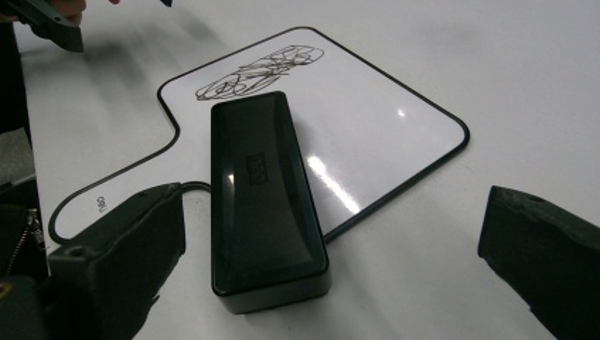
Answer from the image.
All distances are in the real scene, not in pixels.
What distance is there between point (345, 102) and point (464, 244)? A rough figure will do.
They're about 125 millimeters apart.
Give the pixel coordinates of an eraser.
(265, 197)
